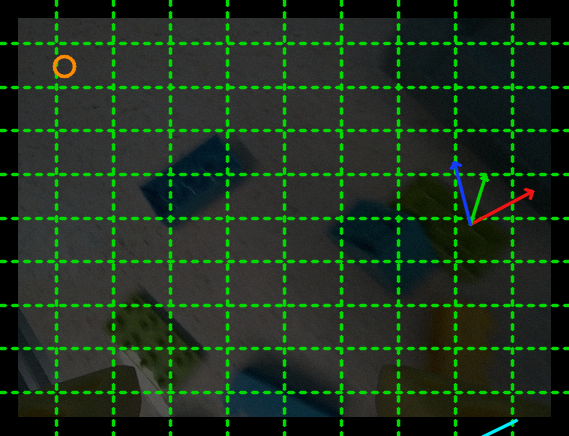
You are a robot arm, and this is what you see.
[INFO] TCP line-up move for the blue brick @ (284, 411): 0.015 m right; 0.091 m down
